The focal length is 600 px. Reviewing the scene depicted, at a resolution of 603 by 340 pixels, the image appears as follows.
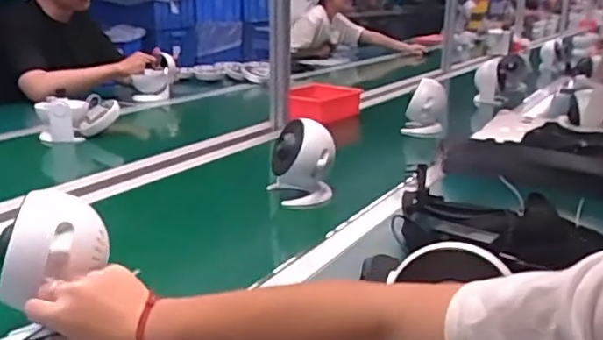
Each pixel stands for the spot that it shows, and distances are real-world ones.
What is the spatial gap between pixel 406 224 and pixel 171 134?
4.265 ft

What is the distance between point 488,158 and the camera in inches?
46.43

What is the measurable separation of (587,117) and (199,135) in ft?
4.14

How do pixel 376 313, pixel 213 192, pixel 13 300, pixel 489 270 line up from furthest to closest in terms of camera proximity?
pixel 213 192, pixel 13 300, pixel 489 270, pixel 376 313

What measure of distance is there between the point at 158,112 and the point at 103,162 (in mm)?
468

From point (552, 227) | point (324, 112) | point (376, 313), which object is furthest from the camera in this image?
point (324, 112)

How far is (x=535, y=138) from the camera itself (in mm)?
1239

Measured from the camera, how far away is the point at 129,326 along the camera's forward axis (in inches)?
19.61

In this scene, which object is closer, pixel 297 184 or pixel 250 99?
pixel 297 184

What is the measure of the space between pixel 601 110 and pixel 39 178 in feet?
4.35

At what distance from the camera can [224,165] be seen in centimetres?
122.9

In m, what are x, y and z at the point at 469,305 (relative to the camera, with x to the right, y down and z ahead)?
(0.098, 0.079, 0.352)

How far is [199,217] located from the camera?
1.13 m

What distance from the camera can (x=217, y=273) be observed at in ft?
3.67

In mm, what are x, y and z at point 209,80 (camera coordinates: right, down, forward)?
(-348, -338, 2257)

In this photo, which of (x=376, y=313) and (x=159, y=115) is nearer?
(x=376, y=313)

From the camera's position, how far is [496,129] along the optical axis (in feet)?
5.53

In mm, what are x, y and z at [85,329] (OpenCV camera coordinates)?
(-178, 132, 495)

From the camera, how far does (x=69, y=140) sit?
1.40m

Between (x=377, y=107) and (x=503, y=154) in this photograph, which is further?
(x=377, y=107)

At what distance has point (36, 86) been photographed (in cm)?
181.5

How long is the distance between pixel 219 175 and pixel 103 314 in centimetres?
71.5

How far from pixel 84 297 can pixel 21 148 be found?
3.254ft
